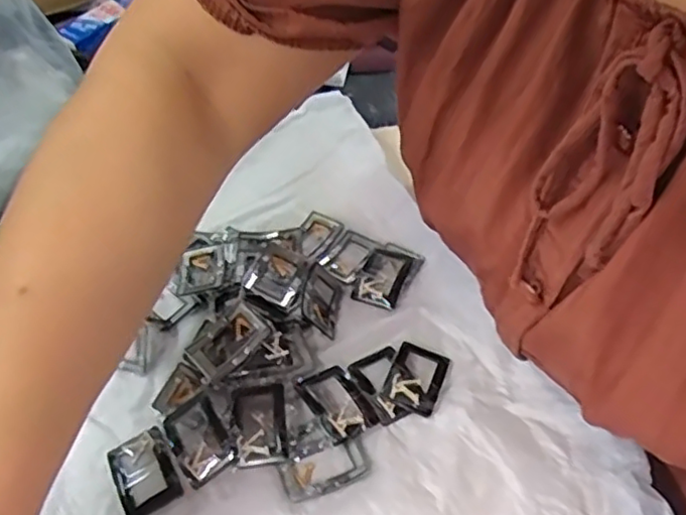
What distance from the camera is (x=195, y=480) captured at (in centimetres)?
30.8

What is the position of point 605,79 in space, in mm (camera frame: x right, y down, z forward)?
(85, -58, 208)

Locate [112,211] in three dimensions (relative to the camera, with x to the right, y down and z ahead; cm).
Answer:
(-9.0, -1.8, 24.5)

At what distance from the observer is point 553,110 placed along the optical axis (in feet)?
0.772

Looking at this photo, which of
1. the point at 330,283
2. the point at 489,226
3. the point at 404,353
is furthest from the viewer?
the point at 330,283

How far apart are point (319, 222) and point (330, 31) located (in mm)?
180

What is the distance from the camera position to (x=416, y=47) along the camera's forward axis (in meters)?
0.283

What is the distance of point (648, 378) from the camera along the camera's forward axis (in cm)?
23.9

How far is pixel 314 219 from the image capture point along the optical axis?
0.436 meters

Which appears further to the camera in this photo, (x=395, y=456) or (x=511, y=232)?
(x=395, y=456)

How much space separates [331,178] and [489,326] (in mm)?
158

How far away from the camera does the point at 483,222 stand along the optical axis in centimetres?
27.9

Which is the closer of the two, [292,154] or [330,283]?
[330,283]

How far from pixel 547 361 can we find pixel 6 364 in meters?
0.213

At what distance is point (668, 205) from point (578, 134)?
0.123ft

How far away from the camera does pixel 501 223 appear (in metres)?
0.274

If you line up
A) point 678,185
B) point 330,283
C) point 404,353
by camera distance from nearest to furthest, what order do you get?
point 678,185, point 404,353, point 330,283

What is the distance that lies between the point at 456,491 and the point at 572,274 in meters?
0.117

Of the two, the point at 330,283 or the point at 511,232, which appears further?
the point at 330,283

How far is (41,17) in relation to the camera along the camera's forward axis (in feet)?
1.575

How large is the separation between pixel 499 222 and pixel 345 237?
0.164m

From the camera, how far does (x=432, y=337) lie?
36.9 cm

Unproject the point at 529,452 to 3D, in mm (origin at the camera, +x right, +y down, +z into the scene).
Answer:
(90, 94, 310)
